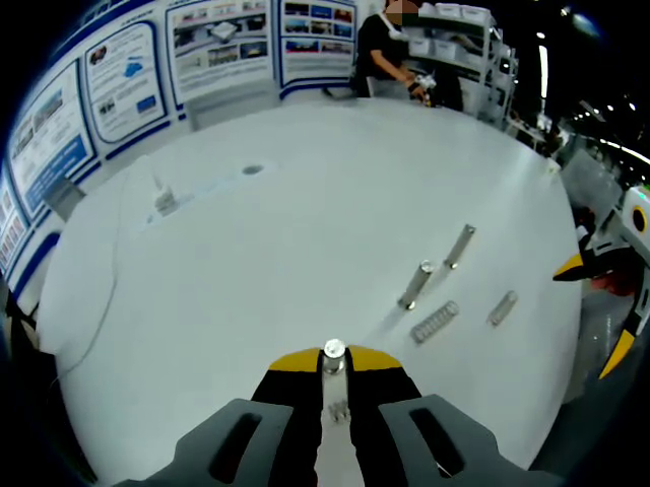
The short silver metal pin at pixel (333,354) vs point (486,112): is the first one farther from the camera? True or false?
False.
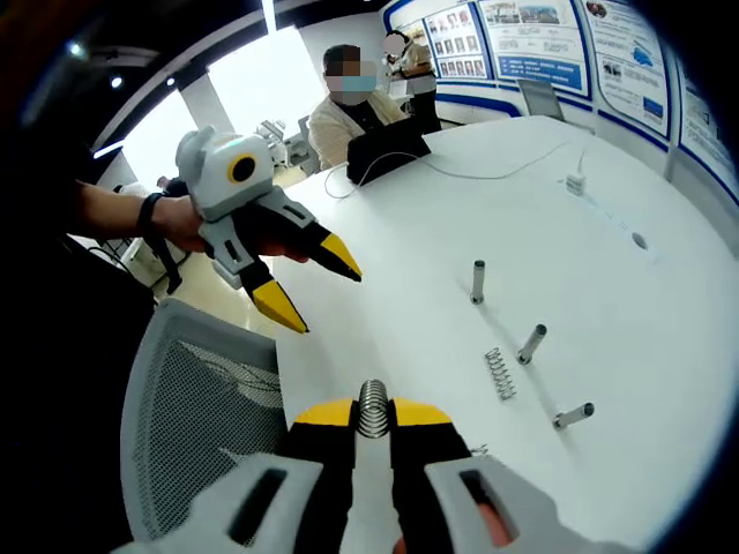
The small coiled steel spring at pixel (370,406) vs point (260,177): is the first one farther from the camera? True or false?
False.
